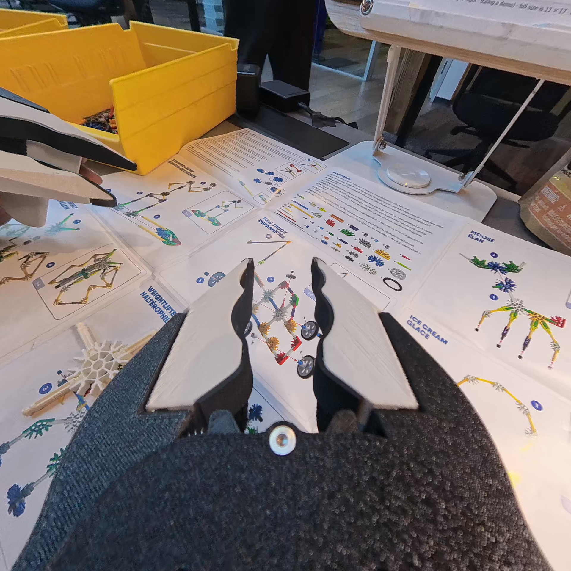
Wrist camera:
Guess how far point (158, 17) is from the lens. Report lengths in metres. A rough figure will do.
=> 3.60 metres
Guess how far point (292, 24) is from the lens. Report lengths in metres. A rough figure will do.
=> 1.01 metres
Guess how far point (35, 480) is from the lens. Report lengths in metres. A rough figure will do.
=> 0.13 metres
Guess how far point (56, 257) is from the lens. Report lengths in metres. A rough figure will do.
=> 0.23 metres
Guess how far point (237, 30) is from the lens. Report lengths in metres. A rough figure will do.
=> 0.96 metres
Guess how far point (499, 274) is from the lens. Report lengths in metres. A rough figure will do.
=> 0.24 metres
